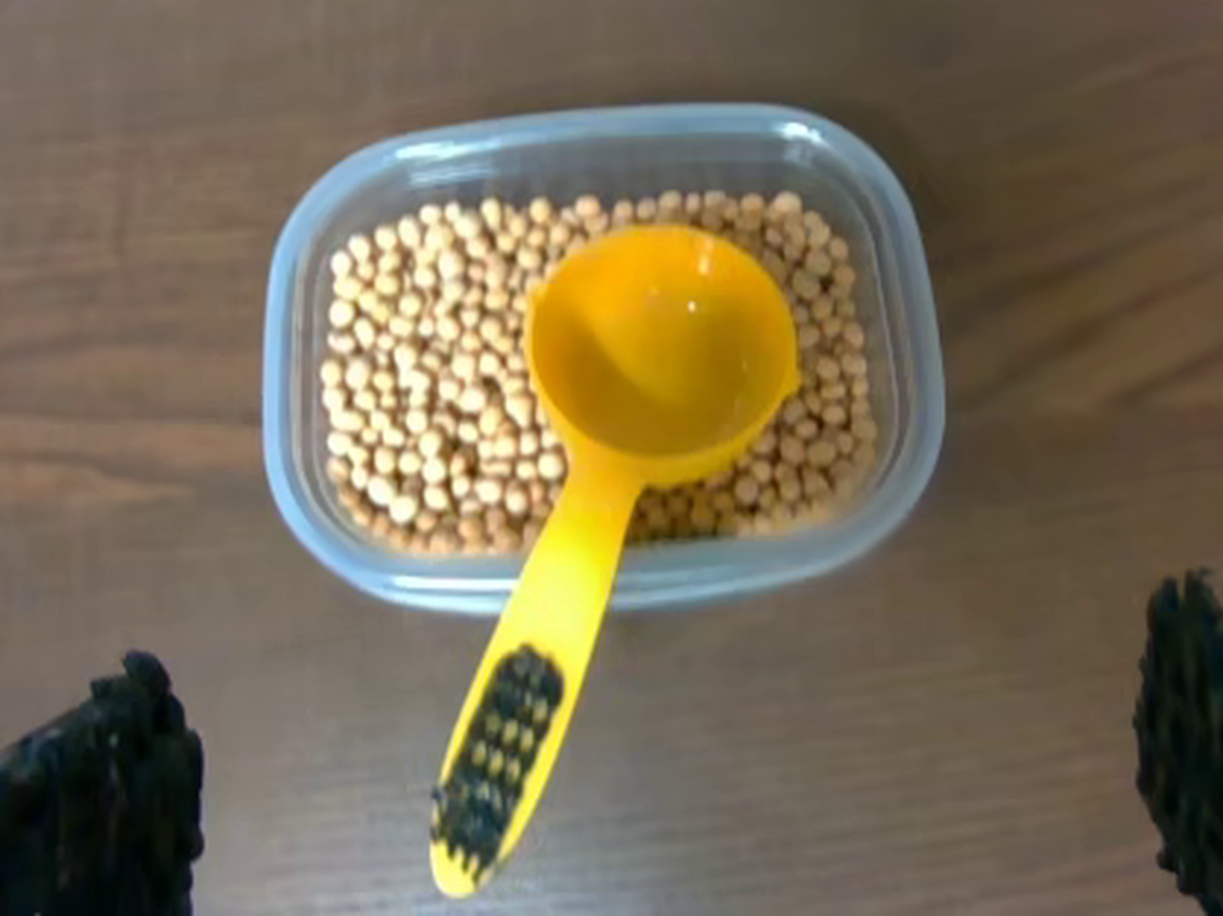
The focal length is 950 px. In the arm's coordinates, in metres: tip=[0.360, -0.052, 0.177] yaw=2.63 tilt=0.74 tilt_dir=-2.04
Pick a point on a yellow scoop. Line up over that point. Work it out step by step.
Yellow scoop: at (656, 332)
Going straight down, the gripper lands at: (653, 704)
Error right in the image ≈ 0.002 m
Error up in the image ≈ 0.091 m
Image right, in the arm's axes = (cos(yaw), sin(yaw)) = (cos(2.63), sin(2.63)) = (-0.872, 0.490)
Image up, in the arm's axes = (-sin(yaw), cos(yaw)) = (-0.490, -0.872)
Move = error right × image right + error up × image up = 0.002 × (-0.872, 0.490) + 0.091 × (-0.490, -0.872) = (-0.046, -0.078) m
Target = tip + move = (0.360, -0.052) + (-0.046, -0.078) = (0.314, -0.130) m
Distance to move = √((-0.046)² + (-0.078)²) = 0.091 m
Lined up before moving (within 0.02 m)? 0.091 ≥ 0.02, so no
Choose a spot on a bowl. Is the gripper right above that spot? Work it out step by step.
Bowl: at (612, 153)
Going straight down, the gripper lands at: (653, 704)
Error right in the image ≈ -0.009 m
Error up in the image ≈ 0.135 m
Image right, in the arm's axes = (cos(yaw), sin(yaw)) = (cos(2.63), sin(2.63)) = (-0.872, 0.490)
Image up, in the arm's axes = (-sin(yaw), cos(yaw)) = (-0.490, -0.872)
Move = error right × image right + error up × image up = -0.009 × (-0.872, 0.490) + 0.135 × (-0.490, -0.872) = (-0.058, -0.122) m
Target = tip + move = (0.360, -0.052) + (-0.058, -0.122) = (0.302, -0.174) m
Distance to move = √((-0.058)² + (-0.122)²) = 0.135 m
Lined up (within 0.02 m)? 0.135 ≥ 0.02, so no
